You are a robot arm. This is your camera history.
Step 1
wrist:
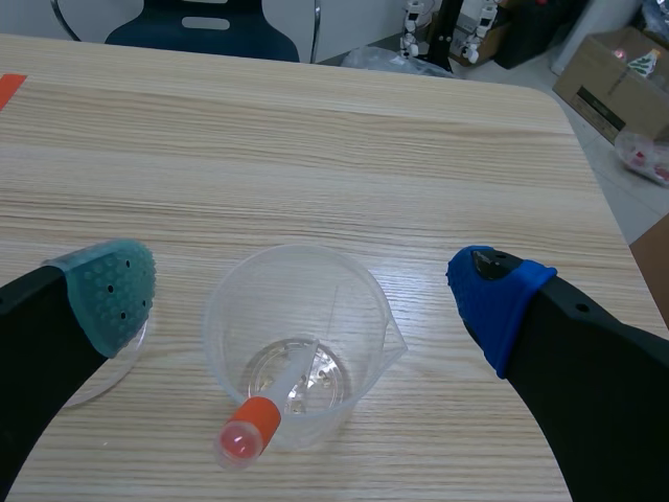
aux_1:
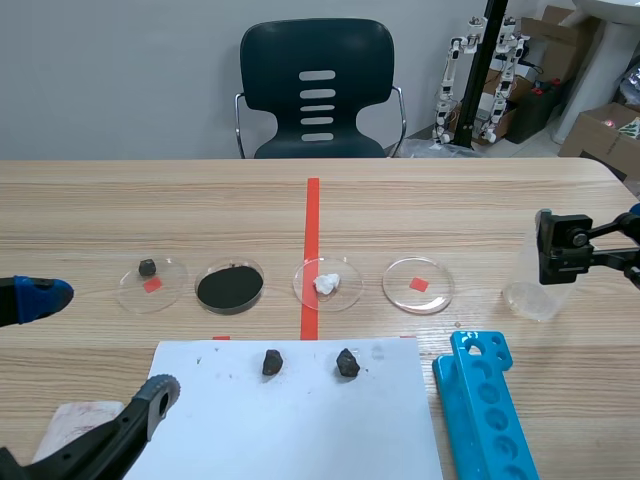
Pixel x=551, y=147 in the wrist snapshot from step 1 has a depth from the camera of 40 cm.
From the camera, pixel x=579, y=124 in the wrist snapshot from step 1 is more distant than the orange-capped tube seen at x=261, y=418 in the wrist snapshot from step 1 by 169 cm.
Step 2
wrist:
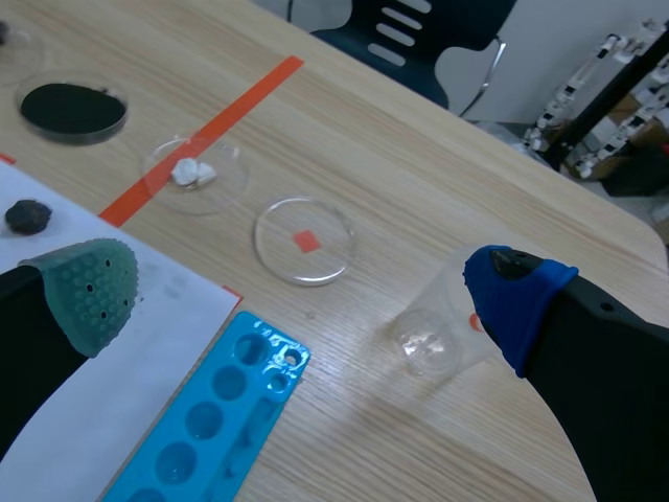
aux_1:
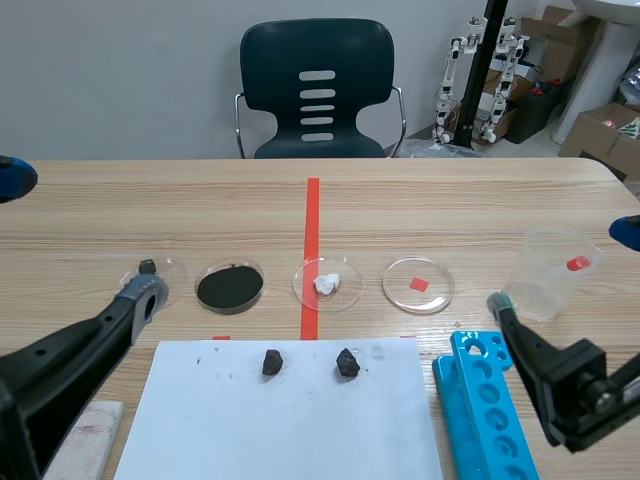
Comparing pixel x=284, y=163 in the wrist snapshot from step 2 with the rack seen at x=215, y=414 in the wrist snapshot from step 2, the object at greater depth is pixel x=284, y=163 in the wrist snapshot from step 2.
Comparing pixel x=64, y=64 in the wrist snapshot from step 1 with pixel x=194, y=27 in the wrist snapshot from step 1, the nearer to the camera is pixel x=64, y=64 in the wrist snapshot from step 1.
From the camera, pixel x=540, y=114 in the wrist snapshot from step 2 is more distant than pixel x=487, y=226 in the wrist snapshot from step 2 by 131 cm.
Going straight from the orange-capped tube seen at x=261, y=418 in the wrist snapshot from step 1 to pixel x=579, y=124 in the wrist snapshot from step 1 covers 210 cm.
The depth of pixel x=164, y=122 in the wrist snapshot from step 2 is 40 cm.
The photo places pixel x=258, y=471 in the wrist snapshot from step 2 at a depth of 27 cm.
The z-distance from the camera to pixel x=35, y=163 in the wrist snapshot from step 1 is 31 cm.
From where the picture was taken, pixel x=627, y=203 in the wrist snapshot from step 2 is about 204 cm away.
